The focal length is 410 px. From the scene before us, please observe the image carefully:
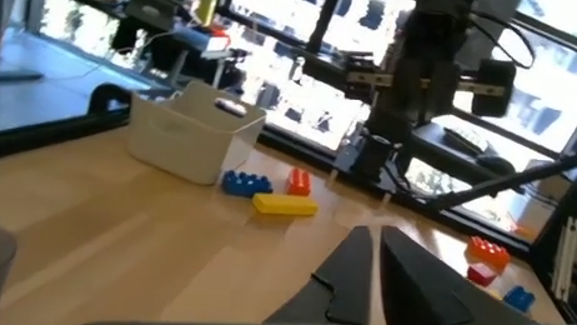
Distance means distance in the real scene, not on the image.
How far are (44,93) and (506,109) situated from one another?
3.281 metres

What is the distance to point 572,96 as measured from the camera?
10.171 ft

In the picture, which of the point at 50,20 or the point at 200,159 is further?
the point at 50,20

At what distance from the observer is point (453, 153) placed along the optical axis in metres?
1.102

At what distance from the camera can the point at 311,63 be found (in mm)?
1274

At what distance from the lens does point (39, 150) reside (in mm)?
484

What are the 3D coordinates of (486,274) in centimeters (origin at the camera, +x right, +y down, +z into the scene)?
(29.4, 16.6, 56.4)

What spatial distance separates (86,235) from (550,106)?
370.5 centimetres

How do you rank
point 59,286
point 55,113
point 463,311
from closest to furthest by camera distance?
point 463,311 → point 59,286 → point 55,113

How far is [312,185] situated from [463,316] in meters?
0.631

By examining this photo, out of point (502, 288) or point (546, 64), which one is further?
point (546, 64)

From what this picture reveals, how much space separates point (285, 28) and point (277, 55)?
0.250 metres

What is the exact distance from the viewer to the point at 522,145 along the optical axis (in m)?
3.301

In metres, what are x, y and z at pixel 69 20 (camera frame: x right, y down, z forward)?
(-1.921, -1.248, 3.832)

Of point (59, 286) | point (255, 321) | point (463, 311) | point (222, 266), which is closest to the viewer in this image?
point (463, 311)

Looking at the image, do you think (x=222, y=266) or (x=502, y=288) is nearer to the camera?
(x=222, y=266)

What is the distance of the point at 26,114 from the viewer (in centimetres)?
264.6

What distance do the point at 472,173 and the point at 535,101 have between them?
270.4cm

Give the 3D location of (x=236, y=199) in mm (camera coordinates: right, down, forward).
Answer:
(-67, 49, 545)

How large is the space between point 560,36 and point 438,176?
2.788 metres

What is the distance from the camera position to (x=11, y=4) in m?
2.670

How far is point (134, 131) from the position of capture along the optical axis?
527 millimetres

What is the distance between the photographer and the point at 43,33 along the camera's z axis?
13.012 feet
